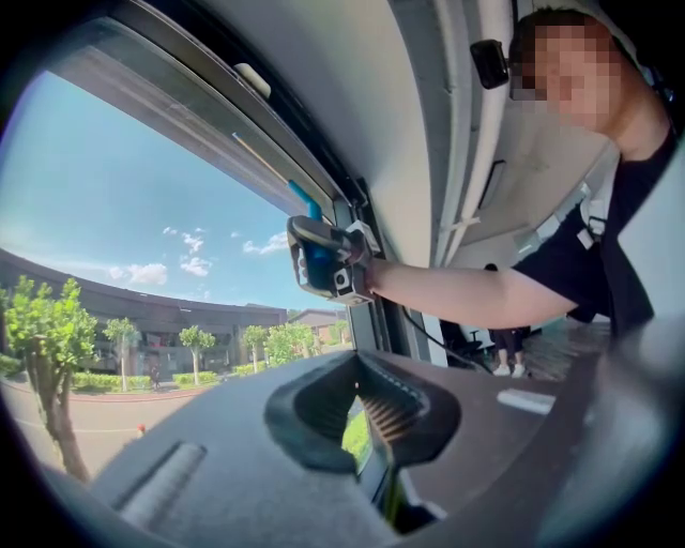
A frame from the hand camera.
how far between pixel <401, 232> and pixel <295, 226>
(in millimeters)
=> 914
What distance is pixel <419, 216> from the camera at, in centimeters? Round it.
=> 84
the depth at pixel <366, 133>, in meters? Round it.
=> 0.39
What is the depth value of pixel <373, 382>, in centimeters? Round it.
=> 8
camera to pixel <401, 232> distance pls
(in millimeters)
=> 1002
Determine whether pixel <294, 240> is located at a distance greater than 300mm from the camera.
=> nope
